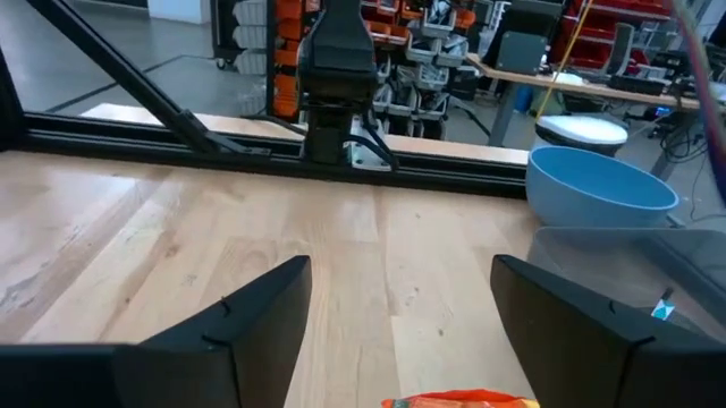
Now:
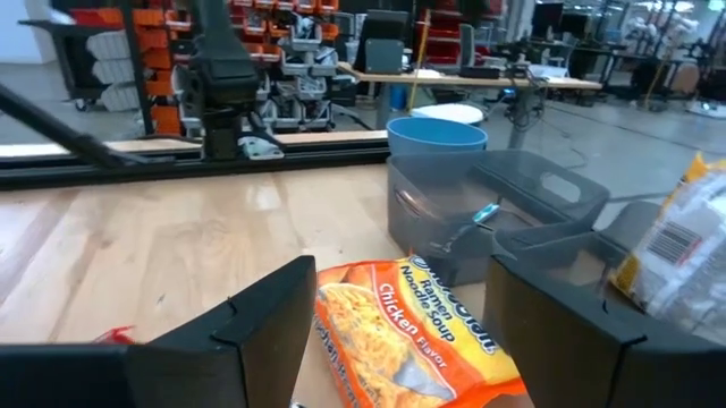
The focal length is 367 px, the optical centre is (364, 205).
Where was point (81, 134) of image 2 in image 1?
[182, 111]
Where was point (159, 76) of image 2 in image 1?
[288, 46]
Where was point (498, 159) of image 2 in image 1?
[702, 243]
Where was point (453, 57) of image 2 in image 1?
[600, 61]
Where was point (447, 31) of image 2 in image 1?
[599, 29]
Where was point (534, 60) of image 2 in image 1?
[714, 77]
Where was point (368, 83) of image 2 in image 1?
[492, 78]
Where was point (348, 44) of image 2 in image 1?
[482, 34]
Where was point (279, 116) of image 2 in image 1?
[393, 102]
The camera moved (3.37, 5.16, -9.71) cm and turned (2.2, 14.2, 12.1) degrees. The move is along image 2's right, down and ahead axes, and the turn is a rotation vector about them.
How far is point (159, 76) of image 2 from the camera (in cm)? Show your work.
Same point in image 1: (288, 46)
Lens distortion: small
With the camera's turn undone = (288, 46) rotated by (-2.2, -14.2, -12.1) degrees = (154, 79)
Parallax in x = 154 - 159 = -5 px, too small to triangulate
Depth by eye: about 221.7 cm
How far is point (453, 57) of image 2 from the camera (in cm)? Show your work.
Same point in image 1: (600, 61)
Lens distortion: small
With the camera's turn undone = (600, 61) rotated by (-2.2, -14.2, -12.1) degrees = (457, 59)
Parallax in x = 457 - 453 = 4 px, too small to triangulate
Depth by eye: about 472.3 cm
